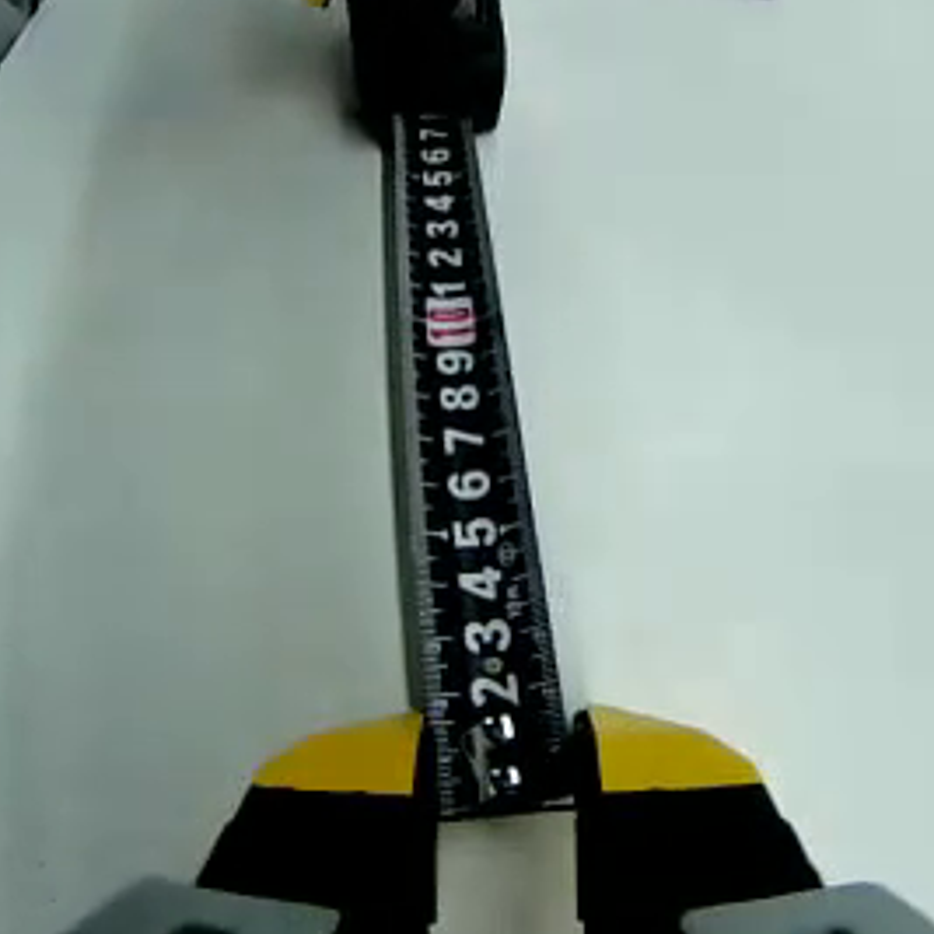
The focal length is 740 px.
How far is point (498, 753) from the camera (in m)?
0.110
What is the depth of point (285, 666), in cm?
13.2
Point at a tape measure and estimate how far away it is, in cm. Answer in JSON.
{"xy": [484, 666], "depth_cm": 11.9}
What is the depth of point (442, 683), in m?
0.117
